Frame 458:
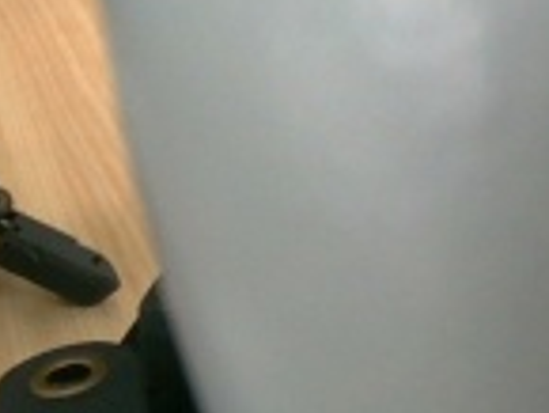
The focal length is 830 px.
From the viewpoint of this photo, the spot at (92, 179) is 35 cm away.
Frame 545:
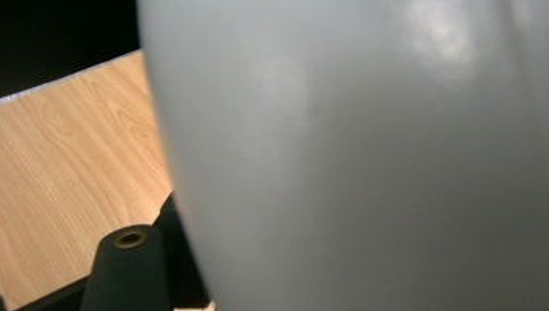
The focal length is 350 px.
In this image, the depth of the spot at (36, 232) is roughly 34 cm.
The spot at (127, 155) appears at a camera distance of 40 cm.
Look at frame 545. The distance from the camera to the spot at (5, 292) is 30 cm.
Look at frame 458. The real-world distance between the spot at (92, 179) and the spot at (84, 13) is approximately 11 cm.
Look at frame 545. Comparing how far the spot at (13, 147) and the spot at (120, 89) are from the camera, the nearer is the spot at (13, 147).
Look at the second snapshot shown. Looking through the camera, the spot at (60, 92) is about 47 cm away.
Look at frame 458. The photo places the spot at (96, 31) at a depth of 41 cm.
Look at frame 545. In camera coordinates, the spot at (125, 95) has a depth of 47 cm.
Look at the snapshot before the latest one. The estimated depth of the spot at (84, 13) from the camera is 42 cm.
